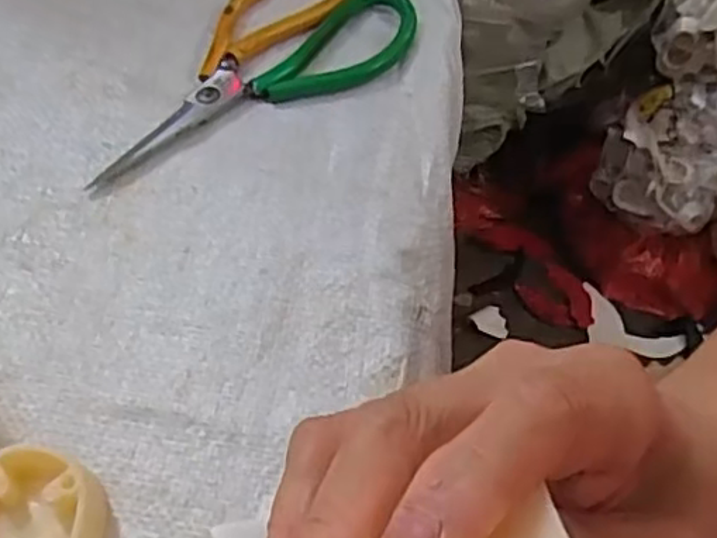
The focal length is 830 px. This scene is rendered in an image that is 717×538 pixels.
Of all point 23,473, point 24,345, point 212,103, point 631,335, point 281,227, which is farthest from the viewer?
point 631,335

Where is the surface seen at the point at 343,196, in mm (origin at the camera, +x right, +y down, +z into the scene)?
(-7, -33, 381)

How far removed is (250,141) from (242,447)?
16.0 cm

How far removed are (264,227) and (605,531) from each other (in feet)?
0.743

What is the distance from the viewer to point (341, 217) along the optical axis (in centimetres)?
37.4

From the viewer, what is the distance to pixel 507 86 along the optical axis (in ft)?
3.466

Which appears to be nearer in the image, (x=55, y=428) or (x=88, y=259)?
(x=55, y=428)

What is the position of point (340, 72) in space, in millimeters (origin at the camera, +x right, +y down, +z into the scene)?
(-10, -98, 418)

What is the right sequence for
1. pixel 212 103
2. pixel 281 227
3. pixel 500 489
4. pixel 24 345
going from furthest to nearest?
1. pixel 212 103
2. pixel 281 227
3. pixel 24 345
4. pixel 500 489

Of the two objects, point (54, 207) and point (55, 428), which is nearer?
point (55, 428)

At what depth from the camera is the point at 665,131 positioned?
43.01 inches

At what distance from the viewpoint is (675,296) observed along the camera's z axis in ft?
3.919

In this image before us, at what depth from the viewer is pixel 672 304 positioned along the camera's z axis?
3.937ft

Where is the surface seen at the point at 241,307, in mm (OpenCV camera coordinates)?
(-49, 16, 346)

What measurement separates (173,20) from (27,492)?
27.5 cm

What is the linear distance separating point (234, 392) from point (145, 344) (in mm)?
45

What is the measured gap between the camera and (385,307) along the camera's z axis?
1.136ft

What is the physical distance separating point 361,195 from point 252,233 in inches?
2.10

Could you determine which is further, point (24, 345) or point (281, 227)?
point (281, 227)

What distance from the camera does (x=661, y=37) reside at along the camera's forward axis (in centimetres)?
113.7

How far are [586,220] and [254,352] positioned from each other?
0.982 meters

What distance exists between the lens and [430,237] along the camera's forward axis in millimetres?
378

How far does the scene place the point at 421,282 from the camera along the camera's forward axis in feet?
1.193
